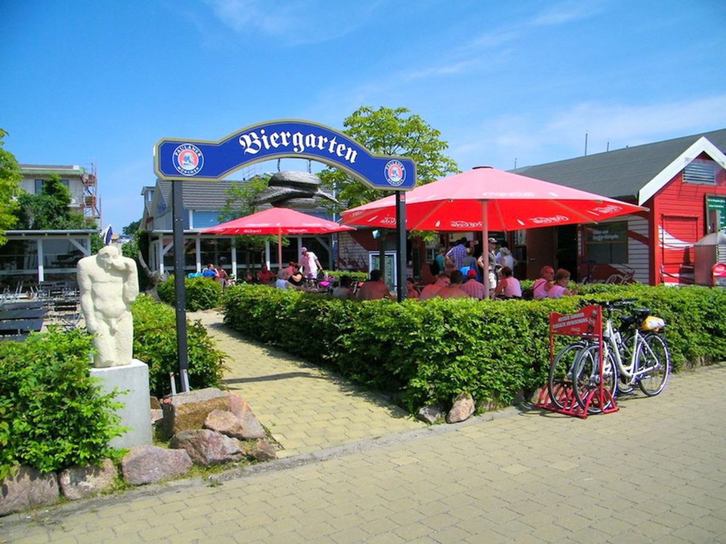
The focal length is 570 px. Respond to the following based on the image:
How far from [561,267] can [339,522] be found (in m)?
15.2

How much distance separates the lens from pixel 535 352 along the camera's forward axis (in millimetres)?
6301

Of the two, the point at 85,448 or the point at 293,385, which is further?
the point at 293,385

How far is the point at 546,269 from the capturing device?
8320 mm

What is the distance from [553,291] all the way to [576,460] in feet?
11.5

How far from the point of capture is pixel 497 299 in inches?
319

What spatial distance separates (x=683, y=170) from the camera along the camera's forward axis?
49.1 feet

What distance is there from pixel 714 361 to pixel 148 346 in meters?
8.08

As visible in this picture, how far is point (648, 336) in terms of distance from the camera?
22.8ft

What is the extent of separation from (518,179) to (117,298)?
5.61m

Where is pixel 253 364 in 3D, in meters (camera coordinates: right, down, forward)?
(-1.62, 1.38, 8.40)

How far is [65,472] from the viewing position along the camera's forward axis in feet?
13.2

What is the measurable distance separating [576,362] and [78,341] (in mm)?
4620

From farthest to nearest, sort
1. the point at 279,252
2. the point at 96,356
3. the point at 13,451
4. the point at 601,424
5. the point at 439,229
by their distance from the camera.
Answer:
the point at 279,252
the point at 439,229
the point at 601,424
the point at 96,356
the point at 13,451

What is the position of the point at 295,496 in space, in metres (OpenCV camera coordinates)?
(-0.49, 1.63, 4.10)

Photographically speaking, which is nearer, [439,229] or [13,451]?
[13,451]

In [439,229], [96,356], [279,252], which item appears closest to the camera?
[96,356]

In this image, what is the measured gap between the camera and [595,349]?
5984 millimetres

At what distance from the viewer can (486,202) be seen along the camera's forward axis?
841 cm

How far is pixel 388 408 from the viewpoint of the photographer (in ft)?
20.2

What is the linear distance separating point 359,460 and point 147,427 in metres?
1.80

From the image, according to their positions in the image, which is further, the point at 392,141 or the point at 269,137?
the point at 392,141

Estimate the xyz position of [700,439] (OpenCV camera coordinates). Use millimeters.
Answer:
(3081, 1533, 5164)
